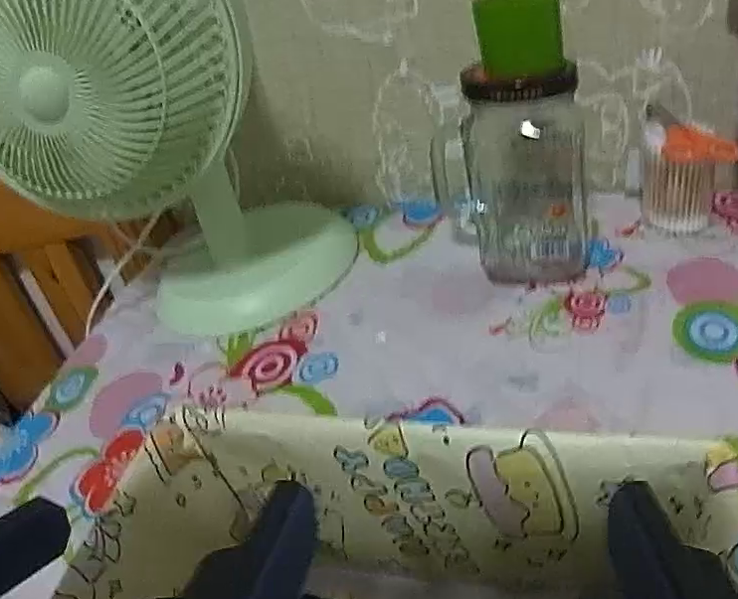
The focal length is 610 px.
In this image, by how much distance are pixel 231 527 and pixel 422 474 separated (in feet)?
0.299

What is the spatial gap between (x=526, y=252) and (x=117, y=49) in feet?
0.886

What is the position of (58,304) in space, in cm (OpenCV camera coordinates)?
(-39.9, 0.1, 71.3)

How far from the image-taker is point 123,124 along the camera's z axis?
31.0 cm

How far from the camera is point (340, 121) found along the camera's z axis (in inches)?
20.43

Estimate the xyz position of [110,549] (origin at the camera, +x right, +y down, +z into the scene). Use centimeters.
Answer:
(-8.8, 8.0, 17.9)

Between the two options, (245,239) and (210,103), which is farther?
(245,239)

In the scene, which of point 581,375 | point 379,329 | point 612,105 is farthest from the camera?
point 612,105

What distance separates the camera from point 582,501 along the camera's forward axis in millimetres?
168

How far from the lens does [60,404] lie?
1.369 ft

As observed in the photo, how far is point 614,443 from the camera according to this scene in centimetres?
15.8

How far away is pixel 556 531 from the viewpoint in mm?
179

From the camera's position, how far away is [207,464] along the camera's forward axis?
0.719ft

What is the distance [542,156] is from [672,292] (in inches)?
4.75

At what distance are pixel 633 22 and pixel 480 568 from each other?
401mm

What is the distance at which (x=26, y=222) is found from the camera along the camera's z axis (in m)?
0.639

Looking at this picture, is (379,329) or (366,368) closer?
(366,368)

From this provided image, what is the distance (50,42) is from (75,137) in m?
0.058

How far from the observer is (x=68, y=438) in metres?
0.382

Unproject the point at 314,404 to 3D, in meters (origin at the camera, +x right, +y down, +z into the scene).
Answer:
(-0.032, 0.061, 0.352)

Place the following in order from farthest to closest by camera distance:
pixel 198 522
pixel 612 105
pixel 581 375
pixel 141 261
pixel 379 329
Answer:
pixel 141 261 > pixel 612 105 > pixel 379 329 > pixel 581 375 > pixel 198 522

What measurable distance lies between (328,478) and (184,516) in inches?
2.34

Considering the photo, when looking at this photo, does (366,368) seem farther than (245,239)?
No
